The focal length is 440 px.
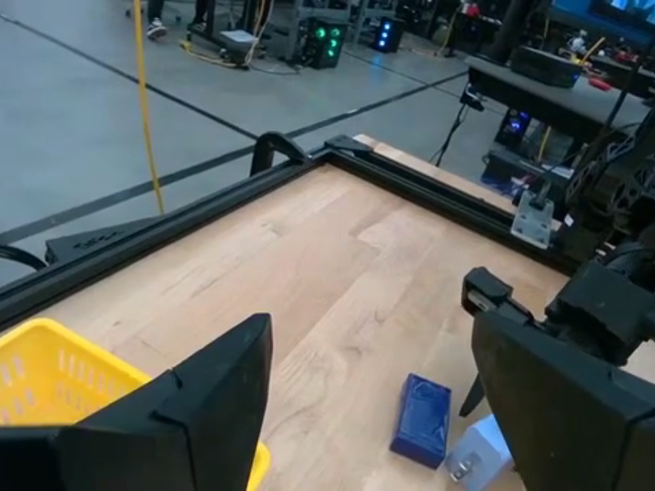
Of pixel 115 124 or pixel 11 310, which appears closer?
pixel 11 310

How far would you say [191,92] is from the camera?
3140mm

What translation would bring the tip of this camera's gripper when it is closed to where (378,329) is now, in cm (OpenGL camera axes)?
(3.5, -5.4, -28.3)

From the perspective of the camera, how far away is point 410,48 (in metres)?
6.275

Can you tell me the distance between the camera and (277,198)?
538 mm

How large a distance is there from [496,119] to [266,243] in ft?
14.352

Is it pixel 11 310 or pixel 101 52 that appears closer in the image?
pixel 11 310

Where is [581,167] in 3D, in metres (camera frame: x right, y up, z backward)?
(0.315, 0.097, -0.544)

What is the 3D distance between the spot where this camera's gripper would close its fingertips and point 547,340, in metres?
0.040

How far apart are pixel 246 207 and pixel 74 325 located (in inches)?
9.05

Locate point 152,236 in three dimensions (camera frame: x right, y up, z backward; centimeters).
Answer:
(-15.5, 0.8, -39.1)

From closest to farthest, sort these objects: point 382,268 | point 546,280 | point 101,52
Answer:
point 382,268 → point 546,280 → point 101,52

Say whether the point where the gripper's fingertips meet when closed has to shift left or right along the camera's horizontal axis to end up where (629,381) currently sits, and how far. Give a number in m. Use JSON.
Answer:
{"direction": "right", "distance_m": 0.036}

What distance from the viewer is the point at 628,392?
0.064m

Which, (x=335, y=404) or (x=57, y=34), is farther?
(x=57, y=34)

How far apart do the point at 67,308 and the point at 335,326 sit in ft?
0.680

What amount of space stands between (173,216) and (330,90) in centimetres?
386.1

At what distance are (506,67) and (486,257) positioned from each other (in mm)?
638

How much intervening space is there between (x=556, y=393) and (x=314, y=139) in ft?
9.790

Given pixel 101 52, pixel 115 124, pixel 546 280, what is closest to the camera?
pixel 546 280

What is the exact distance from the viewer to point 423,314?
425mm

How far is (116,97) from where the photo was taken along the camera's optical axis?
2.735 metres

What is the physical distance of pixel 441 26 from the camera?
19.291 ft

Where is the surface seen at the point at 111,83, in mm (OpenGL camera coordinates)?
(-1409, 1053, -2877)

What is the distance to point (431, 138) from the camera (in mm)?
3634

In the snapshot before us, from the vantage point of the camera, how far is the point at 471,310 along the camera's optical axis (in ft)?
1.242

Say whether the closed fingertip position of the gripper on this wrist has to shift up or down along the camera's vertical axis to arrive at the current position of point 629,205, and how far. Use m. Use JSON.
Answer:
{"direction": "up", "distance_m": 0.052}
